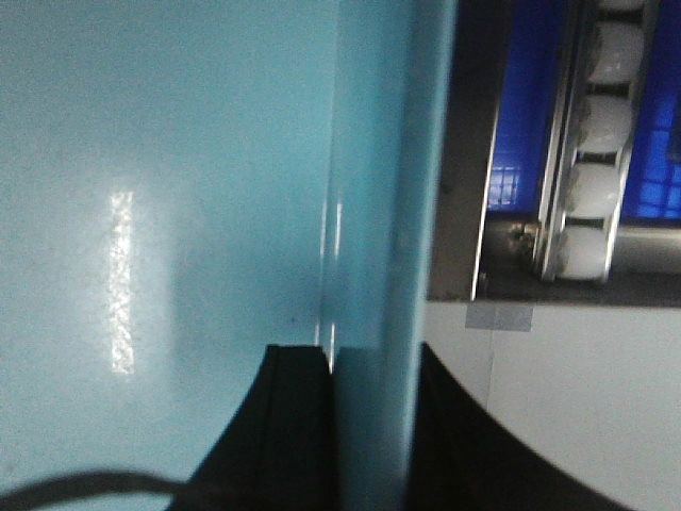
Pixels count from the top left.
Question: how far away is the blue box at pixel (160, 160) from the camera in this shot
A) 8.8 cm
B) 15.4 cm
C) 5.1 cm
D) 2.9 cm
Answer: B)

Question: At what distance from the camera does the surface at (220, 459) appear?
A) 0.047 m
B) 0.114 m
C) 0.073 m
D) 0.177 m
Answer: C)

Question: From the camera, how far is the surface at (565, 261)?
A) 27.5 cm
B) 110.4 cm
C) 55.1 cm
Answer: A)

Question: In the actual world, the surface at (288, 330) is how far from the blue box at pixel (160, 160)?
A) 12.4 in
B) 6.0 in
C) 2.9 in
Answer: C)

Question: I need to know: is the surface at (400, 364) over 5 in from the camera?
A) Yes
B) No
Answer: B)

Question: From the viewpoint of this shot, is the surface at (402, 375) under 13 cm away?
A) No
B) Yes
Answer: B)

